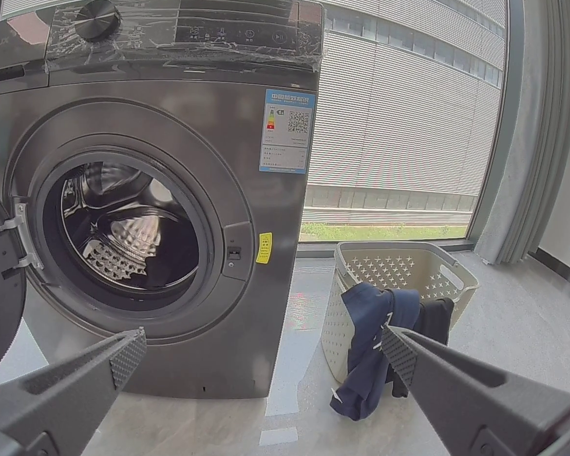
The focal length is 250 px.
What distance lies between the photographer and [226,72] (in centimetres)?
27.2

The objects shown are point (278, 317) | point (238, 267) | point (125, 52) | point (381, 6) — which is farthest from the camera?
point (381, 6)

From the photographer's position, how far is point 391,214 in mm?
1422

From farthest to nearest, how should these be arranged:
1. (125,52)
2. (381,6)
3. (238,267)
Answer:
1. (381,6)
2. (238,267)
3. (125,52)

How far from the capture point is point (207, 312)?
43.8 centimetres

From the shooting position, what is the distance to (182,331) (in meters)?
0.452

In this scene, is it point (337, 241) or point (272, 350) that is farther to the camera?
point (337, 241)

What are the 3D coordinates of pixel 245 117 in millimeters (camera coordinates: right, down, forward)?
(-49, -142, 303)

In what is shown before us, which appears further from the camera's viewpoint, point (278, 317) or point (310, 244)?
point (310, 244)

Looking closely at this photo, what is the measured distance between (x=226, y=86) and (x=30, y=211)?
38.6 cm

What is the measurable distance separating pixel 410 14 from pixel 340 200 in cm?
102.7

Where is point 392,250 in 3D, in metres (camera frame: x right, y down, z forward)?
(0.341, 0.075, 0.777)

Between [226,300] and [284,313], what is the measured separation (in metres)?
0.112

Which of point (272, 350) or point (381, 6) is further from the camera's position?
point (381, 6)

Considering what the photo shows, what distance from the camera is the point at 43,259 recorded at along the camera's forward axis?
34.0 cm

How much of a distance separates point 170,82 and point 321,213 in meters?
1.100

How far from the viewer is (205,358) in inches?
19.27

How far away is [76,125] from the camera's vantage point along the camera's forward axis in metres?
0.264

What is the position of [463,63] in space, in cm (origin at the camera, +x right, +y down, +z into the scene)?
(104.1, -89.7, 109.9)

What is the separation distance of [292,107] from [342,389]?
600 mm

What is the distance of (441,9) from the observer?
36.62 inches

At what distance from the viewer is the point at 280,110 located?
30.8cm

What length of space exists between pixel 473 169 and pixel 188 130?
1.791 meters
